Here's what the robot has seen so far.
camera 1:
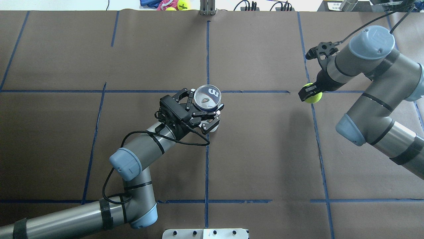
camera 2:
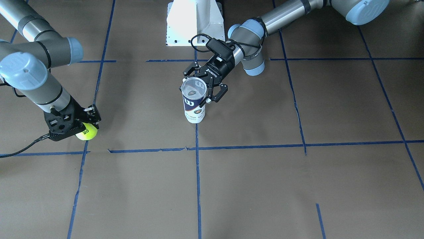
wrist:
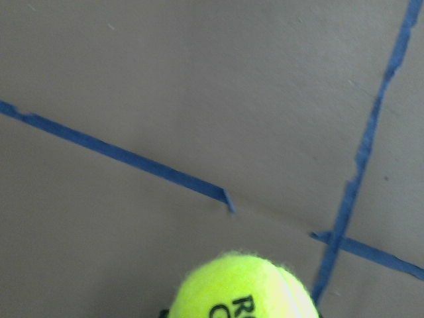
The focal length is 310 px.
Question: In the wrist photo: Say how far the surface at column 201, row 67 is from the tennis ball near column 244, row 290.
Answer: approx. 7.3 inches

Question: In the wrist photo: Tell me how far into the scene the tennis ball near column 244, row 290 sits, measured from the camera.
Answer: approx. 4.4 inches

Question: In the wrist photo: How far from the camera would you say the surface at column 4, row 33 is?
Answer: approx. 10.1 inches

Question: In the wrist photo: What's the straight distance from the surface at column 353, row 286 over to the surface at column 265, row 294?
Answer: approx. 6.1 inches

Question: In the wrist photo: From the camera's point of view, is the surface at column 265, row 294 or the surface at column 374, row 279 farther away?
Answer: the surface at column 374, row 279

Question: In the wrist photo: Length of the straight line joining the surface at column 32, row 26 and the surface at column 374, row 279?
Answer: approx. 13.4 inches

